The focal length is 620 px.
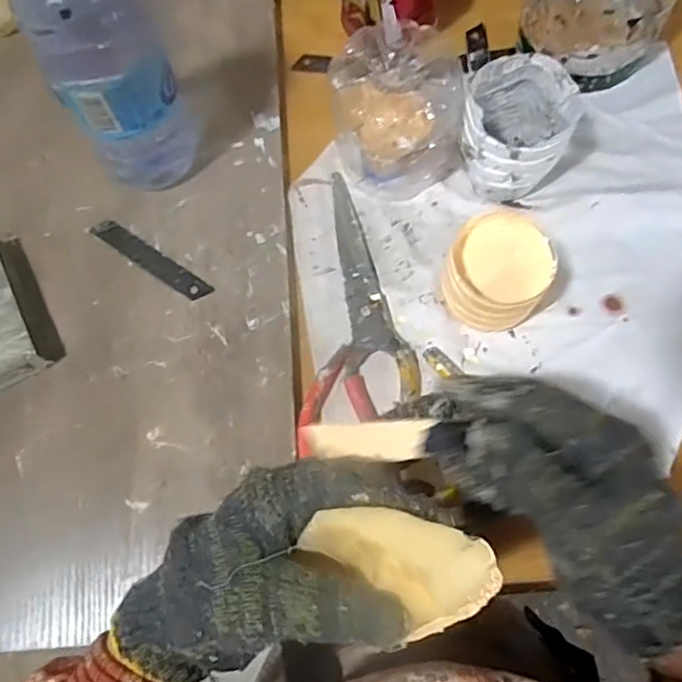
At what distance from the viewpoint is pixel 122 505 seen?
0.38 m

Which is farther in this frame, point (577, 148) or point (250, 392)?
point (577, 148)

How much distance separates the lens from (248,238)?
17.14 inches

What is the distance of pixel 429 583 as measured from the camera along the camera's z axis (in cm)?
23.6

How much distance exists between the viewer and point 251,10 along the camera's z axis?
491 mm

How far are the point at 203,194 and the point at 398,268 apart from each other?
0.487 feet

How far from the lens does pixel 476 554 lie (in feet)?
0.81

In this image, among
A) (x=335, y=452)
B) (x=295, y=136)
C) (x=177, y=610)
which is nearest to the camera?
(x=177, y=610)

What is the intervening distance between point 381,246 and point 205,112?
0.538ft

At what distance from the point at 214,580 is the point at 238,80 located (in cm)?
37.0

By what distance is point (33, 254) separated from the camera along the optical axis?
43.5cm

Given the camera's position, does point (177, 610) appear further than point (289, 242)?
No

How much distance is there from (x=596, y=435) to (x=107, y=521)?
285mm

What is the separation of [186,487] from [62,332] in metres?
0.14

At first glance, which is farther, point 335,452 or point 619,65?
point 619,65

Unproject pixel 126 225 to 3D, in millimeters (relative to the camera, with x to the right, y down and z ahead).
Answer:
(-151, -81, 439)

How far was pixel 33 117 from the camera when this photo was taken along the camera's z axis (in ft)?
1.54

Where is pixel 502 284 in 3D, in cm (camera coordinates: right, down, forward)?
(10.1, -3.5, 38.6)

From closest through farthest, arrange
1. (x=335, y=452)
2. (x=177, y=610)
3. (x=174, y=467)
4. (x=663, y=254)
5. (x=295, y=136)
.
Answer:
1. (x=177, y=610)
2. (x=335, y=452)
3. (x=174, y=467)
4. (x=663, y=254)
5. (x=295, y=136)

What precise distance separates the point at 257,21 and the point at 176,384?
293 millimetres

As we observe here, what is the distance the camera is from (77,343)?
0.41 meters

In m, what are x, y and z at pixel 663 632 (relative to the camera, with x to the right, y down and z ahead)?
(0.134, 0.121, 0.250)

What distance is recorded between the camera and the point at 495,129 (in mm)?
460
